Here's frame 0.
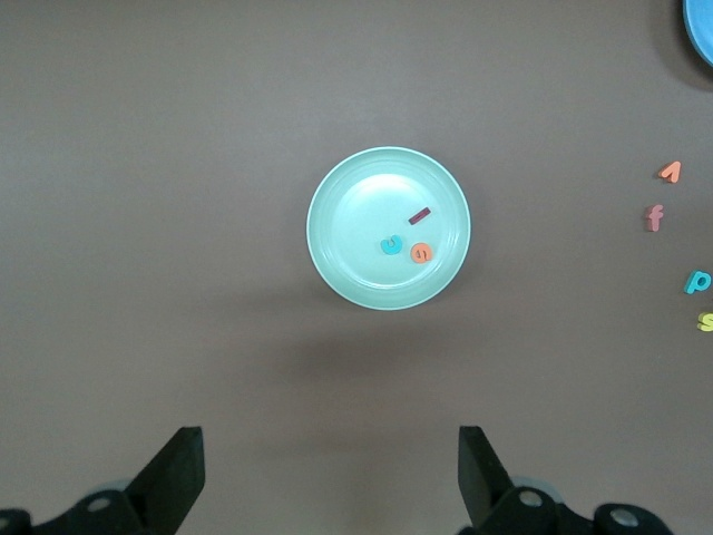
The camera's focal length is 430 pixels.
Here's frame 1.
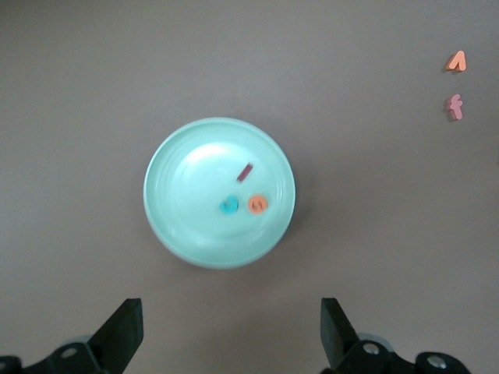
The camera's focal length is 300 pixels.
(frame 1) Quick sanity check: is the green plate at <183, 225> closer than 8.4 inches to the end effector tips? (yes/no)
no
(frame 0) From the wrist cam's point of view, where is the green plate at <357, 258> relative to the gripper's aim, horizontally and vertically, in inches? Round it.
Translate 0 inches to the right and 2 inches up.
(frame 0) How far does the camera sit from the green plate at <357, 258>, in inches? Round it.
The depth is 22 inches.
